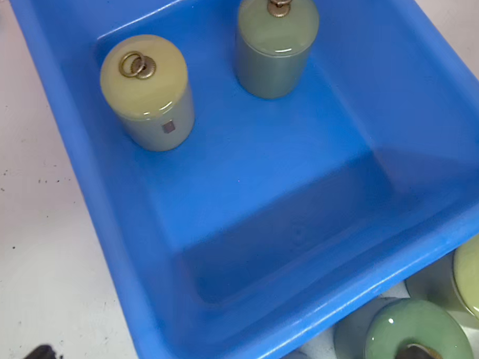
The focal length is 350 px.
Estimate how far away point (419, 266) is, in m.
0.24
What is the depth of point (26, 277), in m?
0.35
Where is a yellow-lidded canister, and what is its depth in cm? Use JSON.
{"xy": [144, 70], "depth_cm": 30.7}
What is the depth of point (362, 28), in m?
0.35
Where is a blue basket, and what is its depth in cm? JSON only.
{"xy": [319, 190], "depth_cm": 37.9}
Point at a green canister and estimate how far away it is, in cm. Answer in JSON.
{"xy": [277, 16], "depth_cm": 33.1}
